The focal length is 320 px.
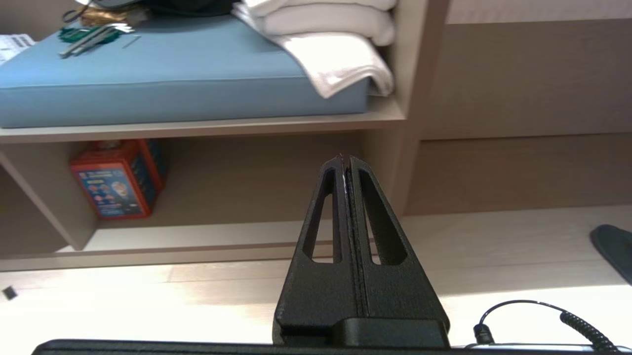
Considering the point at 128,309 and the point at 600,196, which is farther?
the point at 600,196

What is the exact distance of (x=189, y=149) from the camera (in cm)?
112.4

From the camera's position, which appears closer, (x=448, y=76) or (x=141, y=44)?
(x=141, y=44)

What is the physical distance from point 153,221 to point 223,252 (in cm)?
22.8

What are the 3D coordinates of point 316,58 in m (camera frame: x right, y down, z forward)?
(-0.003, -0.214, 0.574)

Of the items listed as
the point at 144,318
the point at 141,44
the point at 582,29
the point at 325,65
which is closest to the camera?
the point at 325,65

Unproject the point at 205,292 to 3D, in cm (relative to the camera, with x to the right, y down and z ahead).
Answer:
(-28.5, 28.8, 80.9)

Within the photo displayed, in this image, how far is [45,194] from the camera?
2.331 ft

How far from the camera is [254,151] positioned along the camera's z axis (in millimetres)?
1117

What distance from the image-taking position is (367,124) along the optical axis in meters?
0.61

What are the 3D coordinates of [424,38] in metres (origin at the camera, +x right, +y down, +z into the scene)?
(0.172, -0.226, 0.517)

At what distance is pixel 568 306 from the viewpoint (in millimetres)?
761

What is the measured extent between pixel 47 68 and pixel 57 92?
6.5cm

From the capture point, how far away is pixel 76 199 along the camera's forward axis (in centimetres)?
80.4

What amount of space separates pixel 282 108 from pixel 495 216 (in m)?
0.76

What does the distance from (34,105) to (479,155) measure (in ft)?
4.21

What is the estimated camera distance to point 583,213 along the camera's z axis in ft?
3.22

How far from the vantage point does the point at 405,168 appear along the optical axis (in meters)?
0.69

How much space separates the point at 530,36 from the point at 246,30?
91.2 cm

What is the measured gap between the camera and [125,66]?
23.25 inches

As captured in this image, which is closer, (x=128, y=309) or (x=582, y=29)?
(x=128, y=309)

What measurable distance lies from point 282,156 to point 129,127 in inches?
21.31

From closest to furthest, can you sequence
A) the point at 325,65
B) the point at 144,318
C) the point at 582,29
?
the point at 325,65 → the point at 144,318 → the point at 582,29
